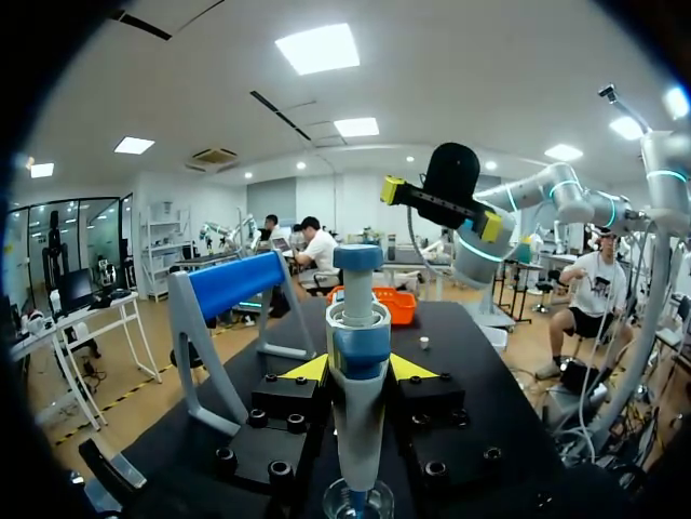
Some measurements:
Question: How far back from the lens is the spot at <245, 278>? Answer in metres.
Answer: 0.365 m.

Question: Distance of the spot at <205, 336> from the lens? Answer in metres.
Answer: Estimated at 0.238 m.

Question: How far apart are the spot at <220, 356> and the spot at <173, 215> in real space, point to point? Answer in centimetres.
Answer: About 368.2 cm apart.

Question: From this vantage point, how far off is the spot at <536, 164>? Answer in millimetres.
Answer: I'd say 3291 mm.

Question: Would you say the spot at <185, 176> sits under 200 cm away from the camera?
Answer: No

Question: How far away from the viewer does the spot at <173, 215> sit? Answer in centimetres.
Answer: That's 354.2 cm.

